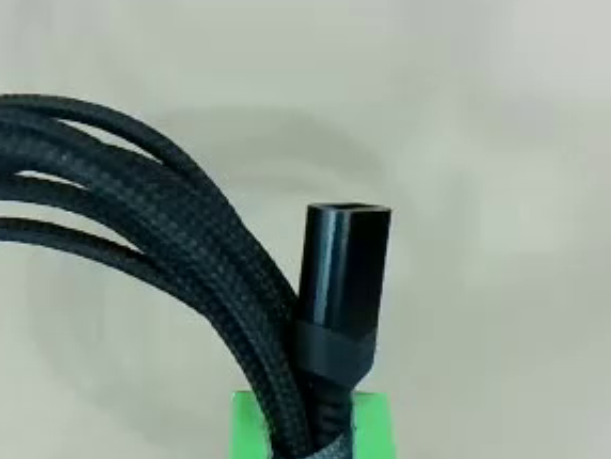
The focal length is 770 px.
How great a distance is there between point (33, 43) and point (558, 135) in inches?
7.09

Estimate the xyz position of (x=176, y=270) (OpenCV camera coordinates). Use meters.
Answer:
(-0.022, 0.007, 0.130)

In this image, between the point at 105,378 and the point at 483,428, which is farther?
the point at 483,428

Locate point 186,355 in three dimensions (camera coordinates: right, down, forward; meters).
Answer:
(-0.042, 0.045, 0.270)

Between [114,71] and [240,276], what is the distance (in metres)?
0.133

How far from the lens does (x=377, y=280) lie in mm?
137

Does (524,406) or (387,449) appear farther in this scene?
(524,406)

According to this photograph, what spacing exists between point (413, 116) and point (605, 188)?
0.257 feet

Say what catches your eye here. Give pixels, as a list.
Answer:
- coiled cable (1, 346)

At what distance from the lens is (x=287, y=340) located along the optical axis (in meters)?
0.136

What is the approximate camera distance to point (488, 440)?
29.4cm

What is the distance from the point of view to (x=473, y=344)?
280mm

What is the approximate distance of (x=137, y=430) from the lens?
0.277 metres

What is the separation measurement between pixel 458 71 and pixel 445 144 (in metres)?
0.025

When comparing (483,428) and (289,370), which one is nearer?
(289,370)

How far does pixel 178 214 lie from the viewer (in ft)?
0.418

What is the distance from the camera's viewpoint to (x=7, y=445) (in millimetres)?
275

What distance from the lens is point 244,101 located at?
24.6 cm
